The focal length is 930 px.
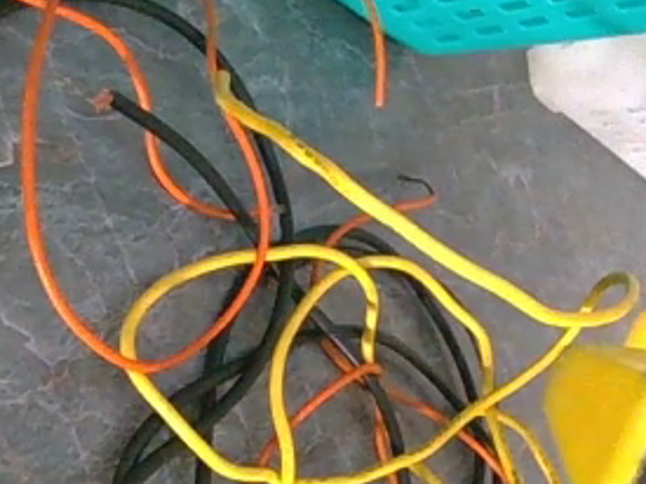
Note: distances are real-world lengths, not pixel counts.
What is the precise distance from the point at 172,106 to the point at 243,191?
26 millimetres

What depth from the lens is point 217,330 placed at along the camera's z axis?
7.42 inches

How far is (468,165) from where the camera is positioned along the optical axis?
0.31 metres

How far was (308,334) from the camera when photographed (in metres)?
0.22

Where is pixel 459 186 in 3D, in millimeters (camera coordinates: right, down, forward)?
(44, -17, 301)

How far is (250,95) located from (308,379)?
0.07m

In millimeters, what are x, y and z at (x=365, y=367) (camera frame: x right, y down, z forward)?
(10, 31, 227)

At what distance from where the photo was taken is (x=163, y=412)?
16.9 centimetres

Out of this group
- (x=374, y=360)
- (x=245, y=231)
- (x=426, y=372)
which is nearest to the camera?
(x=245, y=231)

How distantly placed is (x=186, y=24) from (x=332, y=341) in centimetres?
8.1

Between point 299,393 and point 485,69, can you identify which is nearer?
point 299,393

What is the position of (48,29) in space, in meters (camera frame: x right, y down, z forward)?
(-0.050, -0.038, 0.168)

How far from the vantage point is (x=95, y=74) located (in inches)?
7.45

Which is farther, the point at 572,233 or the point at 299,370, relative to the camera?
the point at 572,233

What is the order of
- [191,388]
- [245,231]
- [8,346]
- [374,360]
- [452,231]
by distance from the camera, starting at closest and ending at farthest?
[8,346] < [191,388] < [245,231] < [374,360] < [452,231]

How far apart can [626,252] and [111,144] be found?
0.927 feet

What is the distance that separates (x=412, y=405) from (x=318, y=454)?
0.04m

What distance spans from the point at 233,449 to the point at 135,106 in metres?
0.07

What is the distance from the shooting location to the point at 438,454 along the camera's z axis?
0.26 m

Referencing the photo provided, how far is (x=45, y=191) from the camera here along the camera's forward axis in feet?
0.56

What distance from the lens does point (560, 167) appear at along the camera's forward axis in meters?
0.37

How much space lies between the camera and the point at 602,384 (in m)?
0.18

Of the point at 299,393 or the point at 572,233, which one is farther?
the point at 572,233
